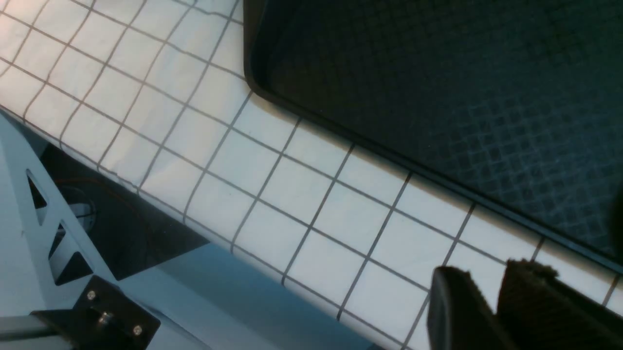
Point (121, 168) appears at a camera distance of 0.376 m.
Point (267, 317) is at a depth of 0.663 m.
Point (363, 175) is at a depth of 0.333 m.
